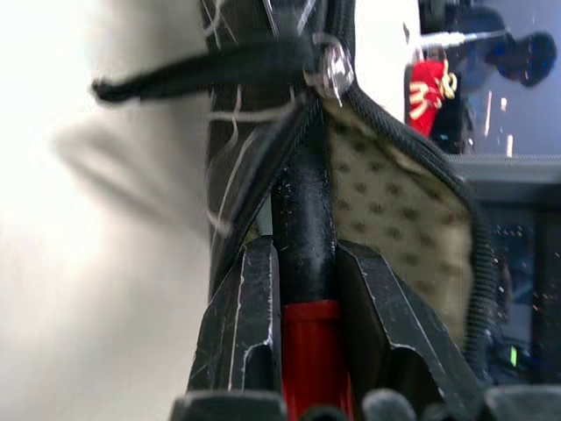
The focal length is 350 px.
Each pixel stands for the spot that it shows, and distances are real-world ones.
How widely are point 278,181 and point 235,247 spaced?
0.069ft

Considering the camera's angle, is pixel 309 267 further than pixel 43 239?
No

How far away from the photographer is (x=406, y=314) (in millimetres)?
63

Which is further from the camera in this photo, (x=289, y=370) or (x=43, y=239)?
(x=43, y=239)

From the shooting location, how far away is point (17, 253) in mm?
114

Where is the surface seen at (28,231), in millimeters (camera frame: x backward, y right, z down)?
(-117, -85, 8)

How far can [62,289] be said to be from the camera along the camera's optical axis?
0.419ft

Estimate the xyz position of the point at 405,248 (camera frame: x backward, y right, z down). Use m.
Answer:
(-0.100, 0.037, 0.011)

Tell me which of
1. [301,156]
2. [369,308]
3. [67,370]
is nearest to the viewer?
[369,308]

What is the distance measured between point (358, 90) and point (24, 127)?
0.111m

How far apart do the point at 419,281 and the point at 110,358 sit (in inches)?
4.98

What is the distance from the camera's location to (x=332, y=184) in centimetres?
9.9

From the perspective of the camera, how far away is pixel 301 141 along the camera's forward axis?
0.301ft

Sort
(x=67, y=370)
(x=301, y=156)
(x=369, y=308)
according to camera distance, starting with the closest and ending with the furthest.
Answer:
1. (x=369, y=308)
2. (x=301, y=156)
3. (x=67, y=370)

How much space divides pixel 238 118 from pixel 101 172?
0.247 feet

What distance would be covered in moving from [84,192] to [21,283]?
0.039 metres

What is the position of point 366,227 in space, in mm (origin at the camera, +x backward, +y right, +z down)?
(-105, 27, 5)

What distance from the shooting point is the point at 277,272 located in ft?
0.265

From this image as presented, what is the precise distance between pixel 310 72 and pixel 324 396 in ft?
0.246

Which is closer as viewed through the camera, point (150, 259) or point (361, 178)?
point (361, 178)

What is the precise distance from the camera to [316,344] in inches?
3.17

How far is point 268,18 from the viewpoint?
0.278 feet

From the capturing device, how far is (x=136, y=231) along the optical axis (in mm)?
155
